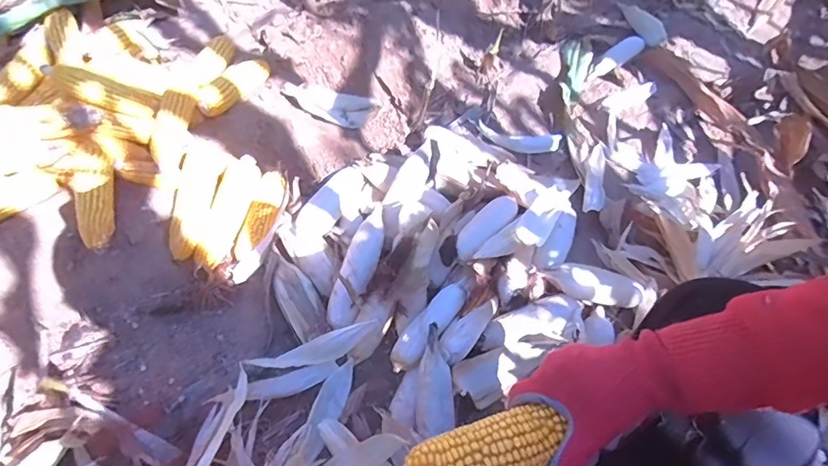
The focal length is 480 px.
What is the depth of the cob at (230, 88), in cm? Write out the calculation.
Opposite edges: (200, 111), (265, 61)
Real span ~ 15.3 cm
Span in pixels = sqrt((265 - 200)**2 + (111 - 61)**2) = 82 px
Distance from the camera = focal length * real span / span in pixels = 480 * 15.3 / 82 = 89.6 cm
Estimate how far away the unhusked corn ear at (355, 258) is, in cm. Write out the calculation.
Opposite edges: (382, 206), (334, 329)
Real span ~ 21.7 cm
Span in pixels = sqrt((382 - 334)**2 + (329 - 206)**2) = 132 px
Distance from the camera = focal length * real span / span in pixels = 480 * 21.7 / 132 = 78.9 cm
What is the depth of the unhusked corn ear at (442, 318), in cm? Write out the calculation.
Opposite edges: (469, 278), (393, 369)
Real span ~ 18.2 cm
Span in pixels = sqrt((469 - 393)**2 + (369 - 278)**2) = 119 px
Distance from the camera = focal length * real span / span in pixels = 480 * 18.2 / 119 = 73.4 cm
